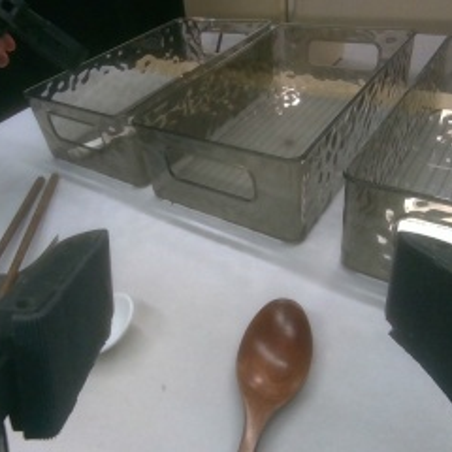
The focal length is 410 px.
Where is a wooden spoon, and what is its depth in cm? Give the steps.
Position in the image: (272, 362)
Opposite edges: (236, 374), (307, 374)
Apparent size = 307 - 236 = 71 px
True size ≈ 3.9 cm
Depth = focal length × true size / apparent size = 410 × 3.9 / 71 = 22.5 cm
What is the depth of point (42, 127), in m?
0.437
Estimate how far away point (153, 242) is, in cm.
33.6
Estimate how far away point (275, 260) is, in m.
0.300
